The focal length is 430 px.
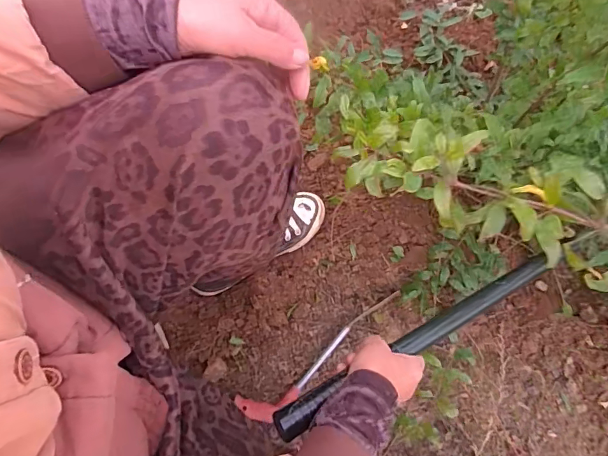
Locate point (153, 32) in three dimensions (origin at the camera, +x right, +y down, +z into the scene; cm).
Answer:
(-9.6, -12.6, 28.7)

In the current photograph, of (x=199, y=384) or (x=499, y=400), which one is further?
(x=499, y=400)

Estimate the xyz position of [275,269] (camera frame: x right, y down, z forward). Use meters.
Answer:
(-0.042, 0.064, 0.676)

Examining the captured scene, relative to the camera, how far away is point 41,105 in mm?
314

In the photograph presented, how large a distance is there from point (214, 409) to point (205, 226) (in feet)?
0.829

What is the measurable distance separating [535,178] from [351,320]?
1.590 ft

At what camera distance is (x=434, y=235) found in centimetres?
69.2

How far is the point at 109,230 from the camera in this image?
1.028ft

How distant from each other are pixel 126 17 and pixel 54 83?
6.5 centimetres

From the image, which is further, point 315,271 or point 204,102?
point 315,271

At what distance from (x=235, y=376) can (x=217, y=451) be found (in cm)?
23.0

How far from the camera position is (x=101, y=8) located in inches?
10.99

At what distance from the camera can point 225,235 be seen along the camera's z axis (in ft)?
1.084

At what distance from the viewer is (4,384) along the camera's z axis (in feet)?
0.651

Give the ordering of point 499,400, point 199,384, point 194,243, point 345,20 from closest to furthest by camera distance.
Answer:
point 194,243 < point 199,384 < point 499,400 < point 345,20

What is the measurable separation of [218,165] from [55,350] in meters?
0.150

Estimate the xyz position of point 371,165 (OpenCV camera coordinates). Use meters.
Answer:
(0.040, -0.037, 0.250)

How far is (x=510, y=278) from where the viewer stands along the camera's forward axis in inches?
19.43

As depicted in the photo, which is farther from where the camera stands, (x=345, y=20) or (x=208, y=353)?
(x=345, y=20)

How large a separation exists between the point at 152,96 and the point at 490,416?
62.6 cm

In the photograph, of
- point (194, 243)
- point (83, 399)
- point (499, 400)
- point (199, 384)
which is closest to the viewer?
point (83, 399)

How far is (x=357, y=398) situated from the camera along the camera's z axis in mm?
358

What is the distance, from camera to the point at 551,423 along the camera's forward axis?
2.062 feet
